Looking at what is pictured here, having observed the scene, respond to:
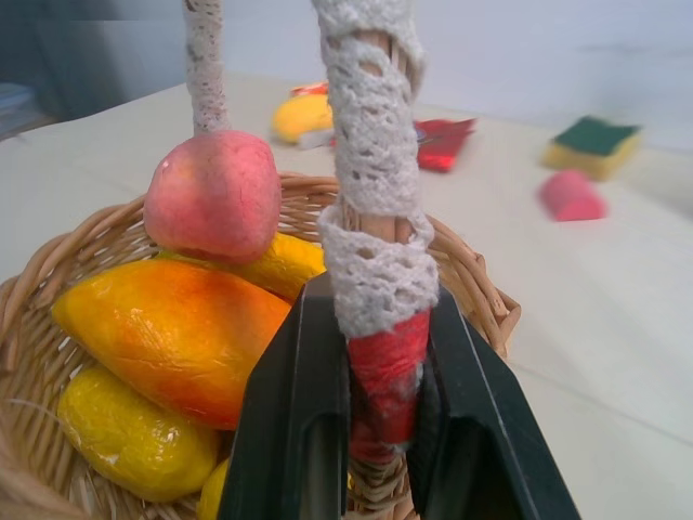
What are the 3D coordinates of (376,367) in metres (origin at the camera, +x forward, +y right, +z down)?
(0.061, 0.005, 0.016)

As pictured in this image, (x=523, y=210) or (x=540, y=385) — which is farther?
(x=523, y=210)

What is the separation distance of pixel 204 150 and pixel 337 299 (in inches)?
4.18

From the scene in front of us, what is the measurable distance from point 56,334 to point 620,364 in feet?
0.987

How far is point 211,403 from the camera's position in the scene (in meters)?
0.149

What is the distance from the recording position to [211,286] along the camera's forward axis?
0.574 ft

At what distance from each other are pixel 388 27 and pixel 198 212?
4.14 inches

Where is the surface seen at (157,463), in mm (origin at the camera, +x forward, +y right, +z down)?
(156, -67, 75)

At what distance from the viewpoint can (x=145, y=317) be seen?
160 millimetres

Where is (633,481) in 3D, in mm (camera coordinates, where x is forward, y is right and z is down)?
(197, 137, 104)

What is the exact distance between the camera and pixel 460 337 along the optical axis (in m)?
0.068

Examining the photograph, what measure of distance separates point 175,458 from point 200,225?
0.088 meters

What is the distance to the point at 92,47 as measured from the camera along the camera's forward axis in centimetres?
91.7

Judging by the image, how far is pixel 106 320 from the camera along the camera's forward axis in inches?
6.27

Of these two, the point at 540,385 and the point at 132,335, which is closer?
the point at 132,335

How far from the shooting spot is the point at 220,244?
5.92 inches

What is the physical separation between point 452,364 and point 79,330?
152 millimetres

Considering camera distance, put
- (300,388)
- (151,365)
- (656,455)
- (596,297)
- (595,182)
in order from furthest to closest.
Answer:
(595,182) → (596,297) → (656,455) → (151,365) → (300,388)

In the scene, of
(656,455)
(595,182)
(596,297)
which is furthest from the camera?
(595,182)

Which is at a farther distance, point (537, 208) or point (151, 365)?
point (537, 208)

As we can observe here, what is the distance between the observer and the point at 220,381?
0.482 ft

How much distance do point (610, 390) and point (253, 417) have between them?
247mm

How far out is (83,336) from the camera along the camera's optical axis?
0.172 m
